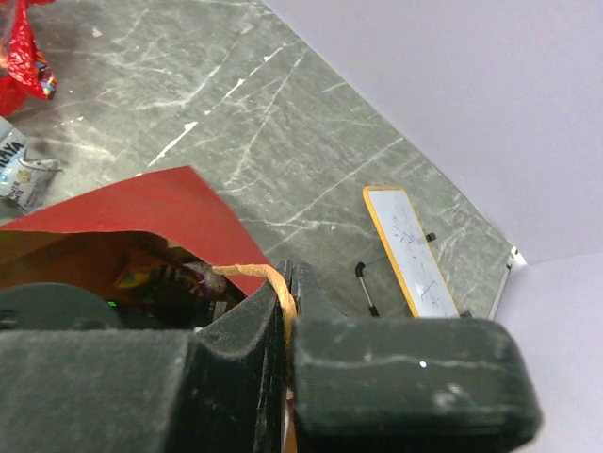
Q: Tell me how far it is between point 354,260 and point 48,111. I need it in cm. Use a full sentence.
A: The real-world distance between point 354,260 and point 48,111 is approximately 46.5 cm.
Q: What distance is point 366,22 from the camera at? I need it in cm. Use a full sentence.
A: From the viewpoint of this photo, point 366,22 is 58.8 cm away.
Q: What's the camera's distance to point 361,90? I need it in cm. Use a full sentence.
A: The camera is separated from point 361,90 by 68.9 cm.
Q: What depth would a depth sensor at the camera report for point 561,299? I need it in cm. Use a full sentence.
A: From the lens, point 561,299 is about 64.2 cm away.
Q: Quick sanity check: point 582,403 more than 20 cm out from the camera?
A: Yes
